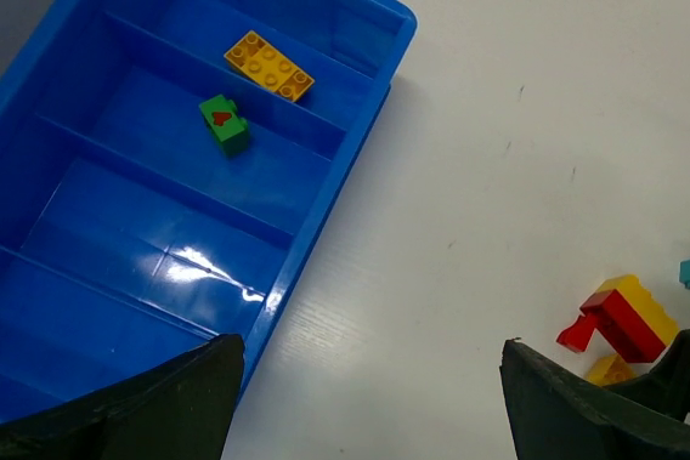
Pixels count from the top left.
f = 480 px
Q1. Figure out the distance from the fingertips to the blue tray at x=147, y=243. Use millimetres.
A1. 266 mm

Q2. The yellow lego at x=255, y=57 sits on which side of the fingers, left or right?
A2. left

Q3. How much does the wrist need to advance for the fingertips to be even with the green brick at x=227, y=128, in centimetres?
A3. 22 cm

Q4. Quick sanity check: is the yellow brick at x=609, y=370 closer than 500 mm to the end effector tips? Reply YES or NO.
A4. YES

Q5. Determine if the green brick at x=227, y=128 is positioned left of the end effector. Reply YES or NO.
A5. YES

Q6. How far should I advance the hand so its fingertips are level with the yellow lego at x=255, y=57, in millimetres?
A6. 286 mm

